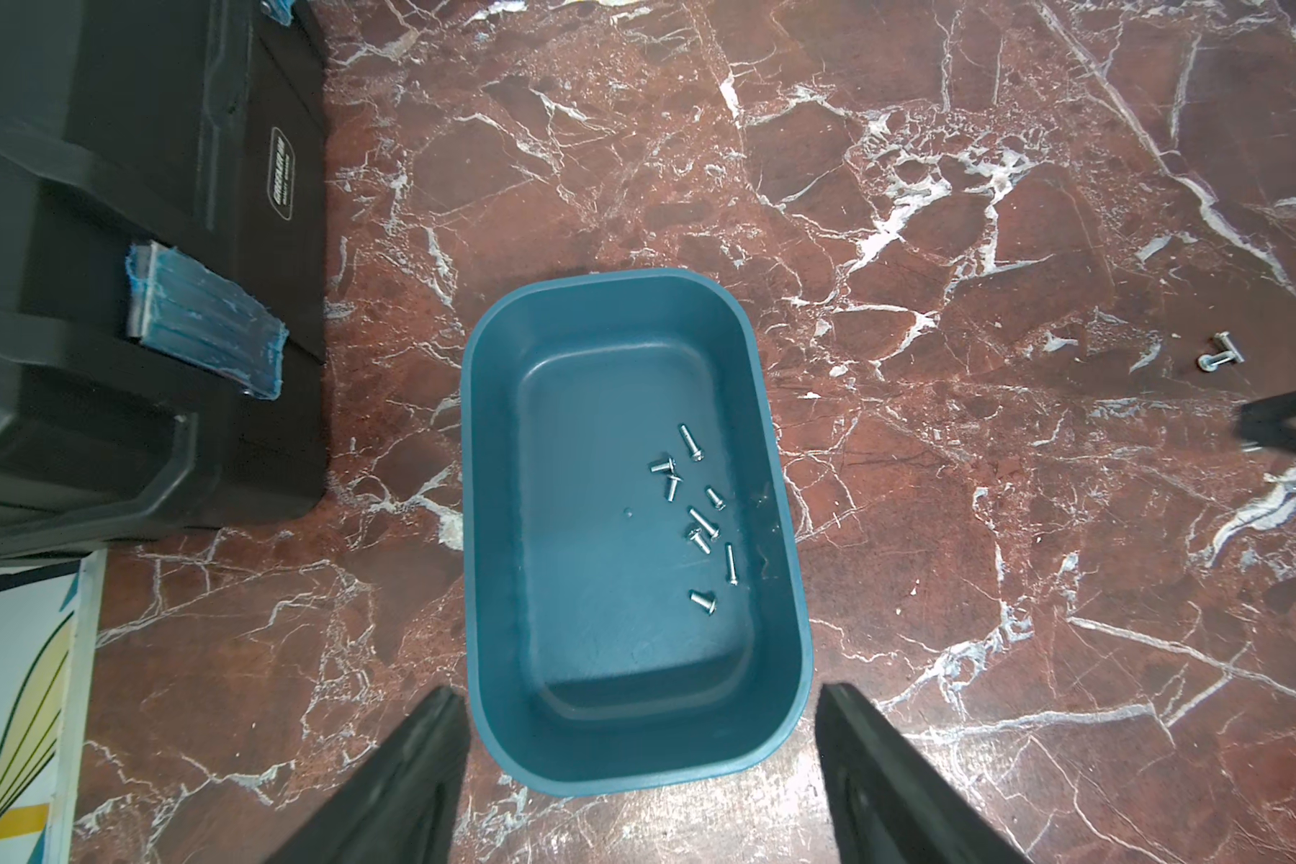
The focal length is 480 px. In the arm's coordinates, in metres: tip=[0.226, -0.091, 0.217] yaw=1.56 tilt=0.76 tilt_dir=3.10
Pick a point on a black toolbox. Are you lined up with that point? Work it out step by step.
Black toolbox: at (100, 262)
Going straight down, the gripper lands at: (629, 625)
Offset right in the image: about -0.213 m
Offset up in the image: about 0.138 m
Image right, in the arm's axes = (cos(yaw), sin(yaw)) = (cos(1.56), sin(1.56)) = (0.011, 1.000)
Image up, in the arm's axes = (-sin(yaw), cos(yaw)) = (-1.000, 0.011)
Move = offset right * image right + offset up * image up = -0.213 * (0.011, 1.000) + 0.138 * (-1.000, 0.011) = (-0.140, -0.211) m
Goal = tip + move = (0.226, -0.091) + (-0.140, -0.211) = (0.086, -0.302) m
Distance to move = sqrt((-0.140)^2 + (-0.211)^2) = 0.253 m
Lined up (within 0.02 m)? 0.253 >= 0.02, so no
